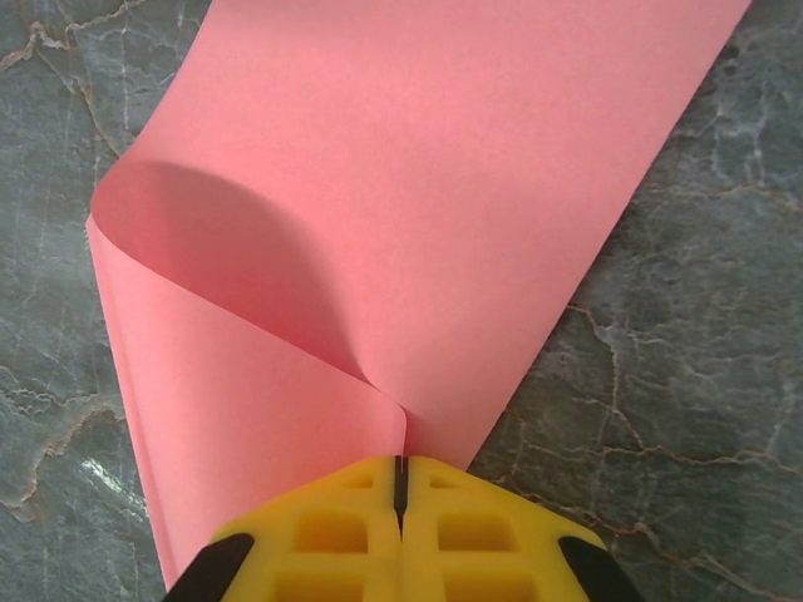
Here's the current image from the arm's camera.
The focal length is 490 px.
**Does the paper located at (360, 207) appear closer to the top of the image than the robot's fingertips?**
yes

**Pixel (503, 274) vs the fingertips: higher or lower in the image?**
higher

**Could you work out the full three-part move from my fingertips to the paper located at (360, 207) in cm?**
1 left, 5 up, 2 forward

